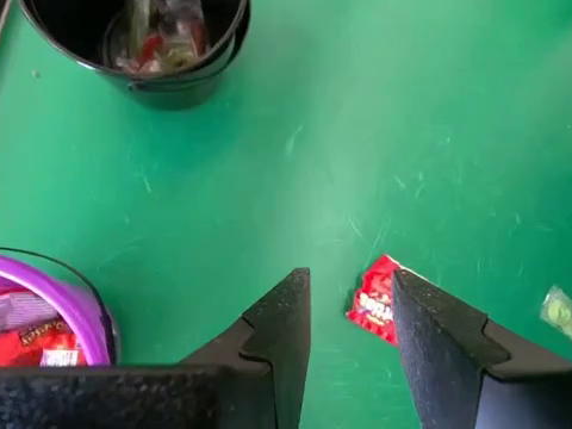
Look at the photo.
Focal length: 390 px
Q1. For the gripper to line up with the black bucket at 74,23, what vertical move in the tool frame is needed?
Options: down by 10cm | up by 10cm
A1. up by 10cm

Q2. Compute the x-y correction (gripper frame, no approach) needed to point the gripper at the red candy at 371,314.
Options: left by 4cm, down by 16cm | left by 4cm, up by 16cm | right by 4cm, up by 16cm | right by 4cm, down by 16cm
A2. right by 4cm, down by 16cm

Q3. The gripper must shift which way to line up with the black bucket at 74,23, left or right?
Options: right | left
A3. left

Q4. What's the forward offset of the black bucket at 74,23 from the fingertips along the tool axis?
Options: 16cm | 24cm | 10cm
A4. 24cm

